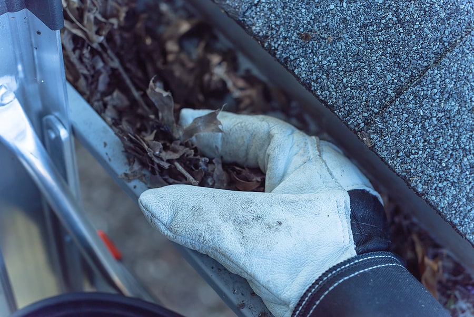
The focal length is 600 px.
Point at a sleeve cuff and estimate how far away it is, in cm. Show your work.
Pixel: (367, 290)
Edge pixels: (304, 293), (425, 289)
Span in pixels = √((425 − 304)² + (293 − 289)²) = 121 px
Physical span ≈ 7.8 cm
Depth = focal length × physical span ÷ span in pixels = 600 × 7.8 ÷ 121 = 38.7 cm
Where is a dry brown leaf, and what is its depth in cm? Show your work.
Pixel: (427, 267)
Edge pixels: (415, 233), (437, 298)
Span in pixels = √((437 − 415)² + (298 − 233)²) = 69 px
Physical span ≈ 5.9 cm
Depth = focal length × physical span ÷ span in pixels = 600 × 5.9 ÷ 69 = 51.3 cm
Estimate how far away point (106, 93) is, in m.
0.517
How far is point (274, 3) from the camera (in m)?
0.431
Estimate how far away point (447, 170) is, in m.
0.404
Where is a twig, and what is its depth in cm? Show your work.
Pixel: (125, 76)
Edge pixels: (102, 41), (149, 112)
Span in pixels = √((149 − 102)² + (112 − 41)²) = 85 px
Physical span ≈ 7.4 cm
Depth = focal length × physical span ÷ span in pixels = 600 × 7.4 ÷ 85 = 52.2 cm
